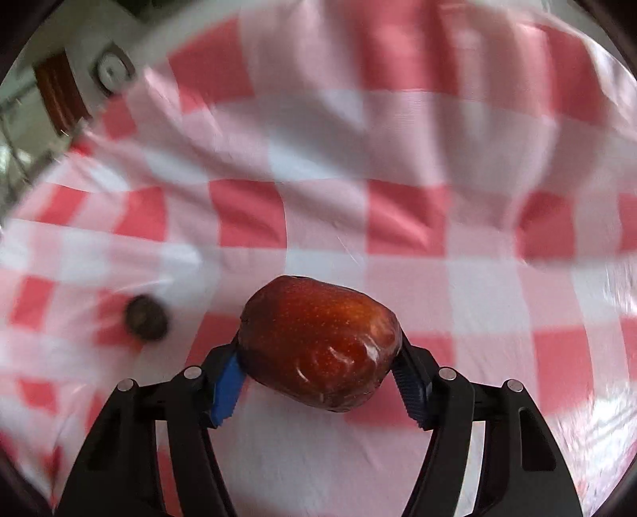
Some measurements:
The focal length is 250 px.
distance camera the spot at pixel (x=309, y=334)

3.3 inches

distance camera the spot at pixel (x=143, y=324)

6.0 inches

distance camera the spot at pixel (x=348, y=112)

4.1 inches

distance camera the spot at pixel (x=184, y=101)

4.4 inches

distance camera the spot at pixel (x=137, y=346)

6.4 inches

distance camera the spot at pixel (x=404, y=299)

5.7 inches

